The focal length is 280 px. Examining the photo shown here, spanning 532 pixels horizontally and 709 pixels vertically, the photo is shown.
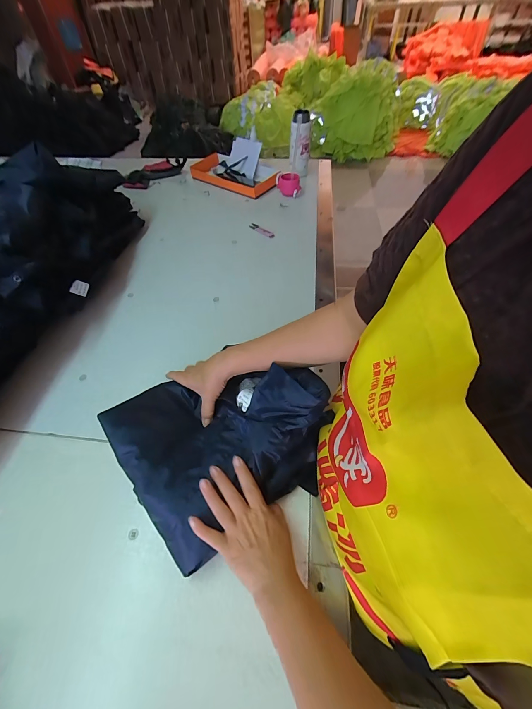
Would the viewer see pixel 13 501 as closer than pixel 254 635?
No

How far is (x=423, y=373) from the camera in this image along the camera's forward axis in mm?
197

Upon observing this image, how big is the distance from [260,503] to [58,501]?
1.058 feet

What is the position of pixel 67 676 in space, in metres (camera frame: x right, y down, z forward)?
(-0.225, 0.364, 0.319)

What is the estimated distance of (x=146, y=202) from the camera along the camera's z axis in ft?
3.094

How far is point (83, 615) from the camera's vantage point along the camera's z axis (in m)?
0.350

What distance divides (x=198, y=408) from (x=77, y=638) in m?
0.306

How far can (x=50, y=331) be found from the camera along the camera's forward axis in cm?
60.9

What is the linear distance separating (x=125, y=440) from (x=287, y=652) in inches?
11.84

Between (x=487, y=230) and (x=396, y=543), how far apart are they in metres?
0.210

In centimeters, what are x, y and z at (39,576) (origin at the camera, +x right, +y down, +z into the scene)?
(-30.0, 29.5, 37.4)

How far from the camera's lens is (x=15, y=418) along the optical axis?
517 millimetres

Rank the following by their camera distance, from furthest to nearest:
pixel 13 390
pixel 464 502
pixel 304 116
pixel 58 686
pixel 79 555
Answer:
1. pixel 304 116
2. pixel 13 390
3. pixel 79 555
4. pixel 58 686
5. pixel 464 502

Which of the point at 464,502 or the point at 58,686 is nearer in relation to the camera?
the point at 464,502

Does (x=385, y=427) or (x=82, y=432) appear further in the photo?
(x=82, y=432)

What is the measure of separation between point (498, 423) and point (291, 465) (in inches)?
11.79

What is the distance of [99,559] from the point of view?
385 mm

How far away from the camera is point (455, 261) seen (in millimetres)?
190

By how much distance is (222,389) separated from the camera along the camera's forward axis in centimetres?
44.6

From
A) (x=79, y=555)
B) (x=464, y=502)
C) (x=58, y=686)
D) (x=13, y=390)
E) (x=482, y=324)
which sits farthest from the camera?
(x=13, y=390)

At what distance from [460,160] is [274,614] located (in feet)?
1.423

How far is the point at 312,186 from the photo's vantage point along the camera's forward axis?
100.9 centimetres

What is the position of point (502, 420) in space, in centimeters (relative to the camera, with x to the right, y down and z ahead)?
(12.9, 3.6, 15.4)
